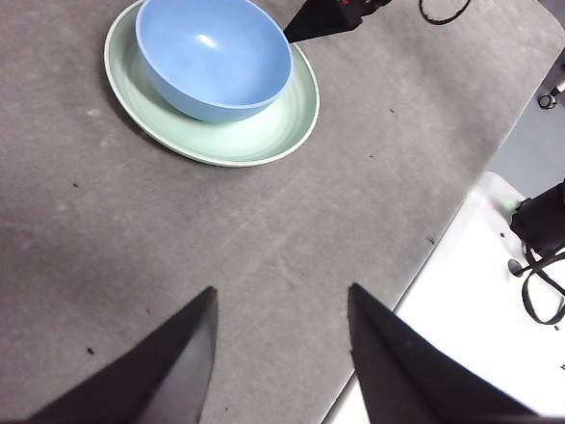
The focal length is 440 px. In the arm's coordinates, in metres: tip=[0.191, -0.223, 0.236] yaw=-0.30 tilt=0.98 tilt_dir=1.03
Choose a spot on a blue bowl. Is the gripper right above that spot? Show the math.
Blue bowl: at (216, 53)
Going straight down, the gripper lands at: (182, 405)
Gap right in the picture: about -0.010 m, ignoring height (the point only appears right of the landing spot because of the viewpoint)
Gap up in the picture: about 0.313 m
Picture right, in the arm's axes = (cos(yaw), sin(yaw)) = (cos(-0.30), sin(-0.30)) = (0.955, -0.296)
Picture up, in the arm's axes = (-sin(yaw), cos(yaw)) = (0.296, 0.955)
Move = gap right * picture right + gap up * picture up = -0.010 * (0.955, -0.296) + 0.313 * (0.296, 0.955) = (0.083, 0.302) m
New position = tip + move = (0.191, -0.223) + (0.083, 0.302) = (0.274, 0.079) m
Distance to move = sqrt(0.083^2 + 0.302^2) = 0.313 m
Lined up (within 0.02 m)? 0.313 >= 0.02, so no
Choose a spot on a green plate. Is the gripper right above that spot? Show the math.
Green plate: at (261, 139)
Going straight down, the gripper lands at: (182, 405)
Gap right in the picture: about 0.044 m
Gap up in the picture: about 0.228 m
Picture right, in the arm's axes = (cos(yaw), sin(yaw)) = (cos(-0.30), sin(-0.30)) = (0.955, -0.296)
Picture up, in the arm's axes = (-sin(yaw), cos(yaw)) = (0.296, 0.955)
Move = gap right * picture right + gap up * picture up = 0.044 * (0.955, -0.296) + 0.228 * (0.296, 0.955) = (0.110, 0.205) m
New position = tip + move = (0.191, -0.223) + (0.110, 0.205) = (0.301, -0.018) m
Distance to move = sqrt(0.110^2 + 0.205^2) = 0.233 m
Lined up (within 0.02 m)? 0.233 >= 0.02, so no
